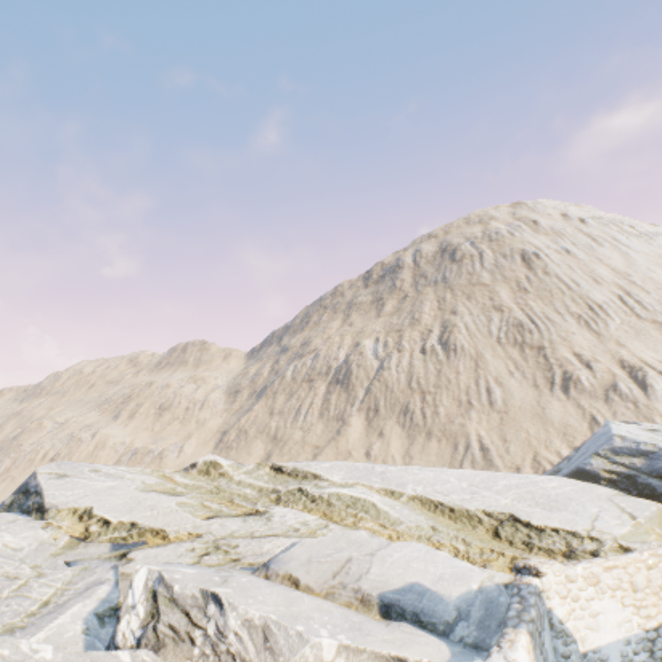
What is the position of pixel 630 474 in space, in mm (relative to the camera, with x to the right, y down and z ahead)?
(11053, 5492, 20371)

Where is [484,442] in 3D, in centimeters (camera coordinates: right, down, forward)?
(1366, 1039, 4817)

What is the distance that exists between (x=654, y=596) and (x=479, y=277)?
68.1m

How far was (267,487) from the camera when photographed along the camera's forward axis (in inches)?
666

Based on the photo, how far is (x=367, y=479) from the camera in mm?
17368

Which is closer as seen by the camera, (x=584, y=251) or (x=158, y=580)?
(x=158, y=580)

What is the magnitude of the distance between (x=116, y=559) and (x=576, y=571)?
399 inches

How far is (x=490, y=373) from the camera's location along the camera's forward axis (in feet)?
190

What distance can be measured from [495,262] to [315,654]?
77691 millimetres

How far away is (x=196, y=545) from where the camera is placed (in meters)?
12.4

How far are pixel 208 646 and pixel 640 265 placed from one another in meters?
80.2

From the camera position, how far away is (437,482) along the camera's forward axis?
1789cm

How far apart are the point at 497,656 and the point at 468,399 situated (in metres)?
50.0

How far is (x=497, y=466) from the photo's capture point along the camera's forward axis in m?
45.3

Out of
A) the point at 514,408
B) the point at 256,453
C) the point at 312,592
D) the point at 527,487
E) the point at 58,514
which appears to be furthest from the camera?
the point at 256,453

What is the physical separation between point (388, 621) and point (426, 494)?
27.2ft

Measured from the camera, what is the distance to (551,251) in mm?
78379

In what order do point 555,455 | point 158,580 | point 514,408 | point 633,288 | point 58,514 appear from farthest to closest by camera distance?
point 633,288 > point 514,408 > point 555,455 > point 58,514 > point 158,580

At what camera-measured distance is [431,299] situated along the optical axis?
254 ft

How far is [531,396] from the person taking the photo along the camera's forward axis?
53296 millimetres

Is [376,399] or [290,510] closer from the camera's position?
[290,510]

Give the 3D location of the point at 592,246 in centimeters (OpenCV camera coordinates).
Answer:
(3680, -1164, 7949)

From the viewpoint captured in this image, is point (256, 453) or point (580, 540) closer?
point (580, 540)
